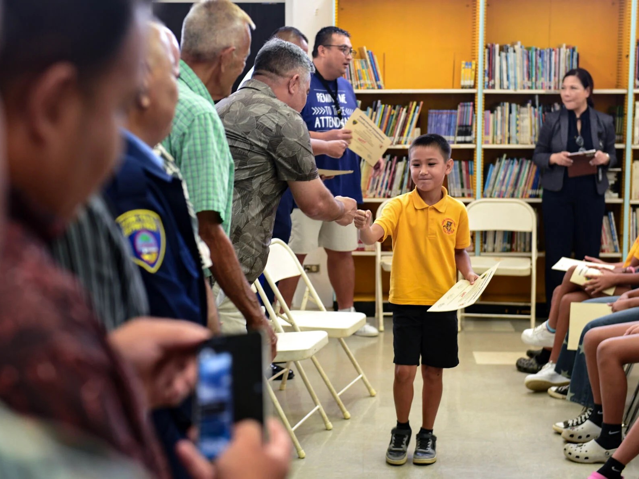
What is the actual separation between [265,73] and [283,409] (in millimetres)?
1776

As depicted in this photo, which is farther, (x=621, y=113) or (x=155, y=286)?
(x=621, y=113)

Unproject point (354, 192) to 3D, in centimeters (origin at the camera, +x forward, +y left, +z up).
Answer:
(502, -25, 33)

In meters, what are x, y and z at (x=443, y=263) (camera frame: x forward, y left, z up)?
(3.00, -0.52, -0.10)

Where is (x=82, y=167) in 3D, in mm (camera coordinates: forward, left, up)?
(445, 147, 45)

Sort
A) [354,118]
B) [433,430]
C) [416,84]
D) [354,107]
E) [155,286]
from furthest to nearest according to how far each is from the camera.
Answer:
[416,84], [354,107], [354,118], [433,430], [155,286]

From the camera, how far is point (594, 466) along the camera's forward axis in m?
2.86

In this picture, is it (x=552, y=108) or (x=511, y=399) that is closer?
(x=511, y=399)

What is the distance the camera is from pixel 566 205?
5261 mm

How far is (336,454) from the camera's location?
3.04 m

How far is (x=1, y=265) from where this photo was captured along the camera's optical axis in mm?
410

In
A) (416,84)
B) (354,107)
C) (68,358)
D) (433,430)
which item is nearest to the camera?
(68,358)

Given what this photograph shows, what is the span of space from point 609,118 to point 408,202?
9.37 feet

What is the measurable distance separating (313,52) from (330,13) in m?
1.18

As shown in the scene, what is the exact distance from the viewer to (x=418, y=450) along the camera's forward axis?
9.73 feet

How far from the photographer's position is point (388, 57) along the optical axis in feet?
19.5

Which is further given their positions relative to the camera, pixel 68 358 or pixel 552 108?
pixel 552 108

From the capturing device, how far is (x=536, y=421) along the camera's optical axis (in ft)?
11.2

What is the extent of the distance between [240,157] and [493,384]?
228cm

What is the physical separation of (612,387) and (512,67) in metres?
3.38

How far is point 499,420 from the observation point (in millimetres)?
3421

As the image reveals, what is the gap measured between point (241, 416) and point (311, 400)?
329cm

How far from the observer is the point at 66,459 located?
38cm
